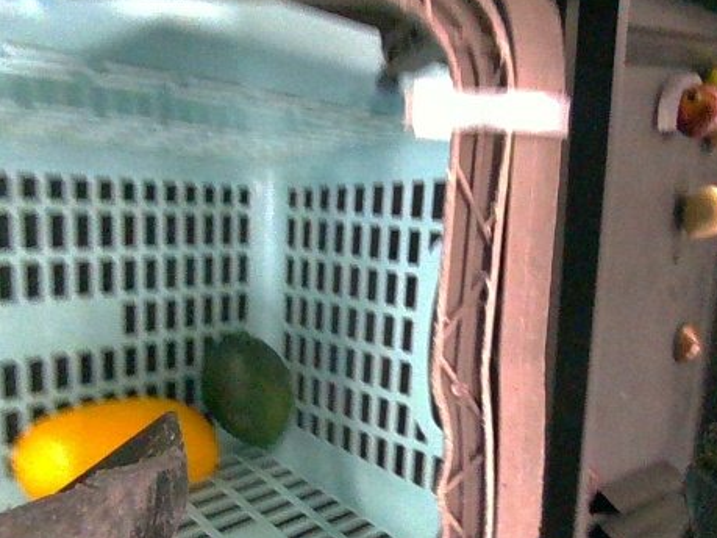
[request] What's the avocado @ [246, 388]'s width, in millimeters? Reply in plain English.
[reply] The estimated width of the avocado @ [246, 388] is 60 mm.
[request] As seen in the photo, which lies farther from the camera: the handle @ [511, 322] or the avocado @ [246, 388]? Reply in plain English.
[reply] Between the handle @ [511, 322] and the avocado @ [246, 388], the one lying at greater depth is the avocado.
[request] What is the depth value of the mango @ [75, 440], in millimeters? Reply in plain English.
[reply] In this image, the depth of the mango @ [75, 440] is roughly 345 mm.
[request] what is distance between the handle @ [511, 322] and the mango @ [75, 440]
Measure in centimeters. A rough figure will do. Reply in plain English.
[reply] The real-world distance between the handle @ [511, 322] and the mango @ [75, 440] is approximately 29 cm.
